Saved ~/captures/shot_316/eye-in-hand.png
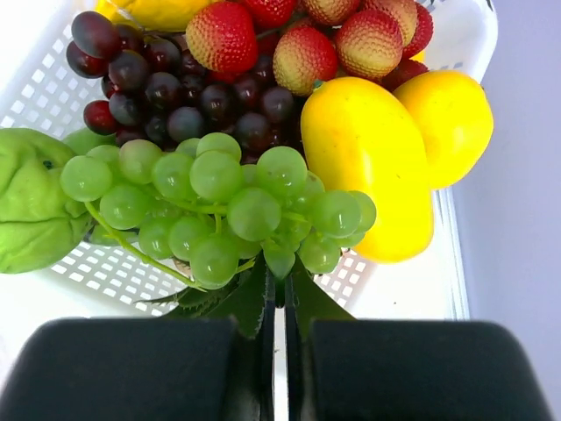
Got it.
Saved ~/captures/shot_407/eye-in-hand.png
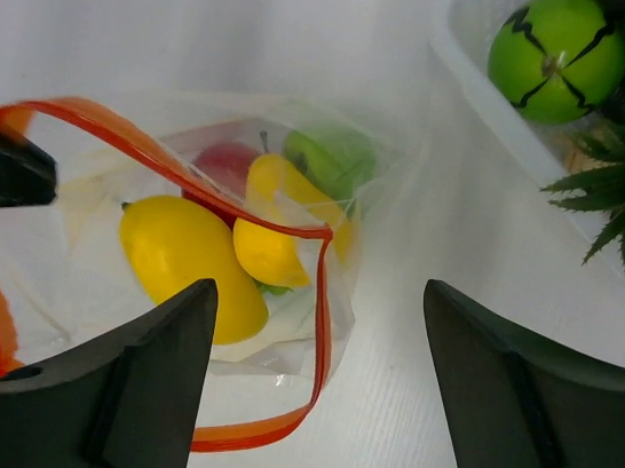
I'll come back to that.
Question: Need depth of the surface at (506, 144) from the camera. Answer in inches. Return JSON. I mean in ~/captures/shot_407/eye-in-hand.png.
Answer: {"result_in": 9.7}

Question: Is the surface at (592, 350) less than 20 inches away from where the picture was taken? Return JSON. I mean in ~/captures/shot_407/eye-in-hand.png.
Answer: {"result": true}

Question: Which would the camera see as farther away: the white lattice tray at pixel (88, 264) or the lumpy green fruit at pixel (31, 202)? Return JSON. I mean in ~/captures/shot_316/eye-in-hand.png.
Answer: {"result": "white lattice tray"}

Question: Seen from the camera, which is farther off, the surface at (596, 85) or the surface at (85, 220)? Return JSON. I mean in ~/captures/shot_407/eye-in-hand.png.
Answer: {"result": "surface at (85, 220)"}

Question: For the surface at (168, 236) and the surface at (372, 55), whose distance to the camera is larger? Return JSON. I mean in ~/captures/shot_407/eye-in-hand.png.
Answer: {"result": "surface at (372, 55)"}

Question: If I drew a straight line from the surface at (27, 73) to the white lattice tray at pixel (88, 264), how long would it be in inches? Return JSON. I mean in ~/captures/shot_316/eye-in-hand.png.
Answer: {"result_in": 4.4}

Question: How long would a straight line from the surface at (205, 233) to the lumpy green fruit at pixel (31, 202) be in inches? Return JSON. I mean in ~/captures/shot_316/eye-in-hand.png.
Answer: {"result_in": 3.0}

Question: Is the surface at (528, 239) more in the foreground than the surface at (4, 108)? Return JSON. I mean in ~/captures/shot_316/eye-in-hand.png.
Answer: {"result": false}

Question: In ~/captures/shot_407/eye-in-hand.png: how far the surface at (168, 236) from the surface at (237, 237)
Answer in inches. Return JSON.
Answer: {"result_in": 1.7}

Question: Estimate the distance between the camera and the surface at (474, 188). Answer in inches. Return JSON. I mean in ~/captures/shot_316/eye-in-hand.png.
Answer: {"result_in": 16.1}

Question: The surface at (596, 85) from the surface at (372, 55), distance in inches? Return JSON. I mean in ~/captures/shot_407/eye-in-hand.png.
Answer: {"result_in": 6.8}

